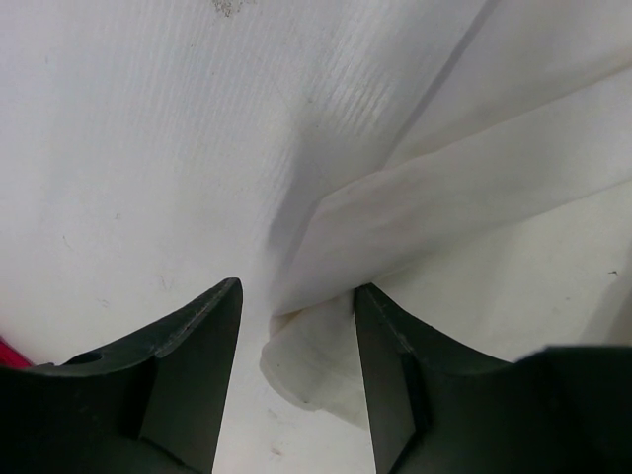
Q1. Work out how far the spot at pixel (161, 75) is from the camera's viewpoint.
a. 5.2 cm
b. 9.0 cm
c. 15.5 cm
d. 26.9 cm
A1. c

Q2. the camera and the spot at pixel (402, 63) less than 9 cm apart?
a. Yes
b. No
A2. b

Q3. Please determine how far apart the spot at pixel (161, 75) and the spot at pixel (446, 308) are.
a. 15.3 cm
b. 7.2 cm
A3. a

Q4. Checking: how far is the spot at pixel (315, 87) from my camera right now?
a. 22.3 cm
b. 14.4 cm
A4. b

Q5. At what distance from the camera does the spot at pixel (49, 345) appear?
a. 23.4 cm
b. 15.4 cm
A5. a

Q6. Estimate depth: the spot at pixel (542, 56).
a. 1.7 cm
b. 6.3 cm
c. 12.2 cm
d. 3.3 cm
A6. c

Q7. The spot at pixel (542, 56) and the spot at pixel (315, 87): distance?
a. 10.7 cm
b. 15.2 cm
c. 5.3 cm
d. 7.6 cm
A7. d

Q8. Tell me how far it is between the spot at pixel (402, 63) and the spot at pixel (49, 345).
a. 25.0 cm
b. 37.5 cm
A8. a

